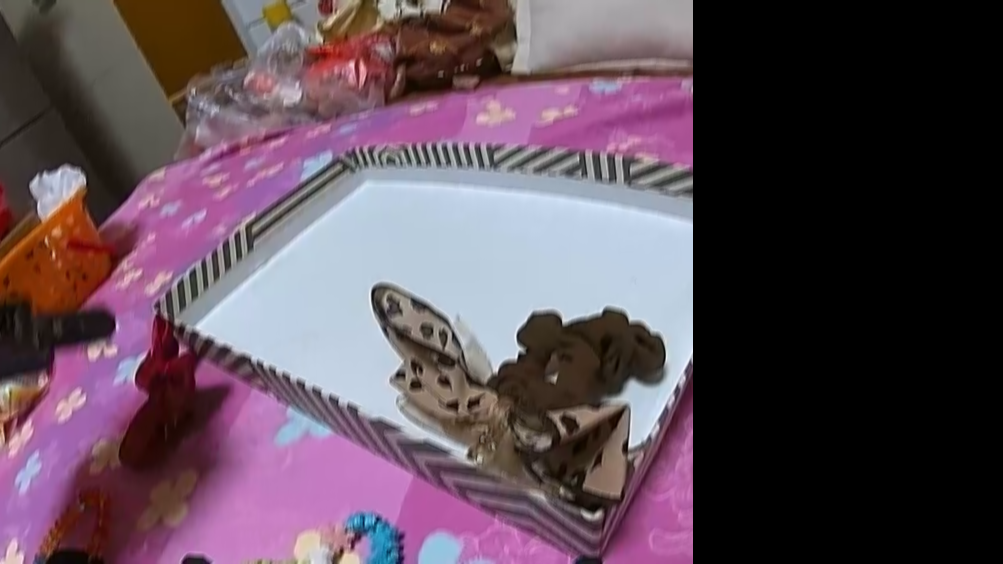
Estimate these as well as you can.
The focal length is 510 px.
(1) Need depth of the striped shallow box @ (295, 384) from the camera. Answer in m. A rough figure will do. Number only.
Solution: 0.22
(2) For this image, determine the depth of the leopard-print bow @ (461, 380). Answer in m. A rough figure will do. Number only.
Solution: 0.19
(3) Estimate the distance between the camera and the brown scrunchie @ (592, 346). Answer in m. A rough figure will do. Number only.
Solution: 0.17
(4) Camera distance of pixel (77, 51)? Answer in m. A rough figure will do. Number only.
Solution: 1.44
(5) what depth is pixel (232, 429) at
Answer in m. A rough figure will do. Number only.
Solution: 0.27
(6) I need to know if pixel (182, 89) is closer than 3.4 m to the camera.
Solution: yes
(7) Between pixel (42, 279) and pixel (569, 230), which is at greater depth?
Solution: pixel (42, 279)
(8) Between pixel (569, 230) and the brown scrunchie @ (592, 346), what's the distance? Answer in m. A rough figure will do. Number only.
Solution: 0.14
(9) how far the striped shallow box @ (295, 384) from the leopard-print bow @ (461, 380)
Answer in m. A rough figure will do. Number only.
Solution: 0.07
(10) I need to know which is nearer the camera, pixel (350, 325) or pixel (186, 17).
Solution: pixel (350, 325)
